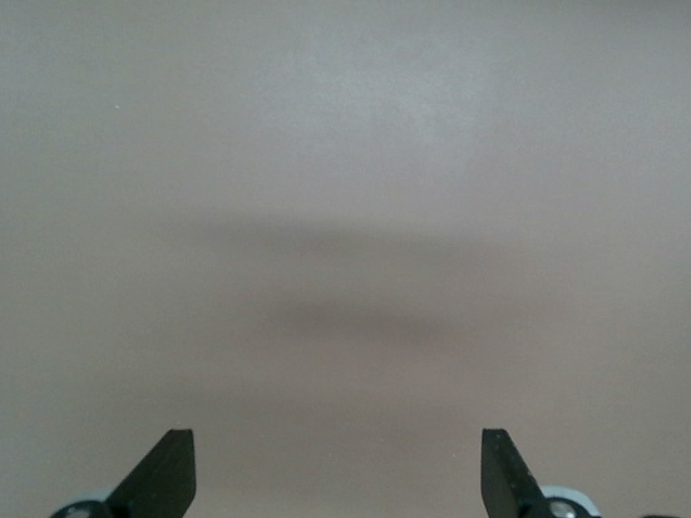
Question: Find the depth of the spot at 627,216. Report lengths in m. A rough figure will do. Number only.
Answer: 0.52

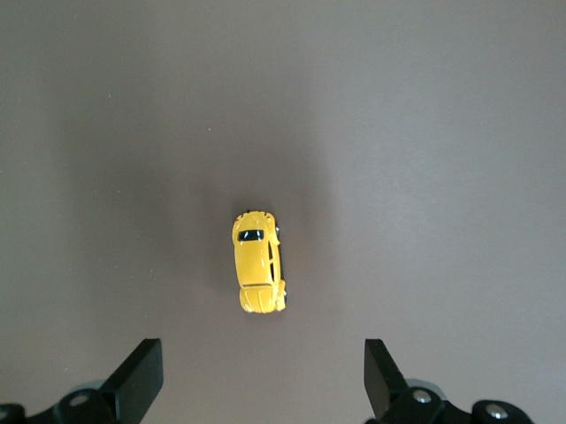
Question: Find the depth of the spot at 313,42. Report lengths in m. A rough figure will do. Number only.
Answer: 0.33

